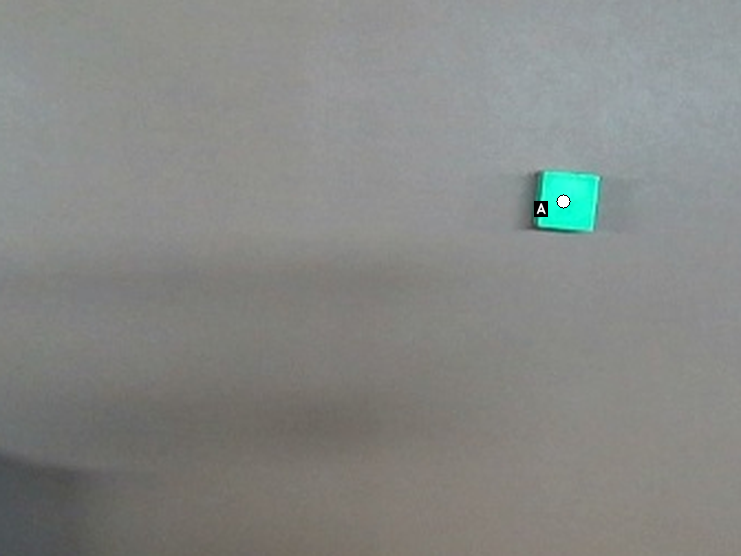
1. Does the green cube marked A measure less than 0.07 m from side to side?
yes
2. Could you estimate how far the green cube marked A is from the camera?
0.540 m
